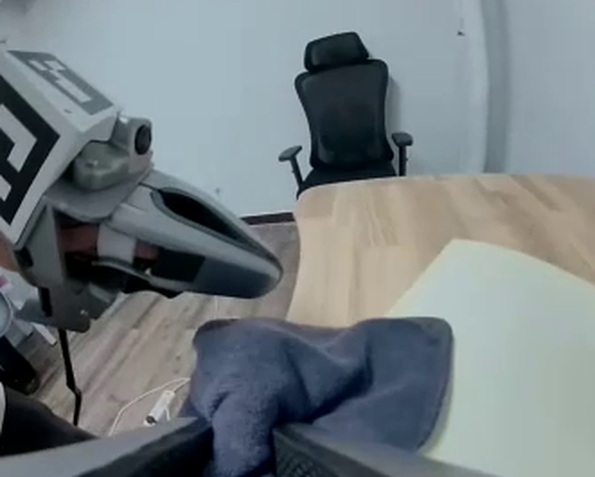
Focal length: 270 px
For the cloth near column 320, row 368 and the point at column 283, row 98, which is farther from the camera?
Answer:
The point at column 283, row 98 is the farther one.
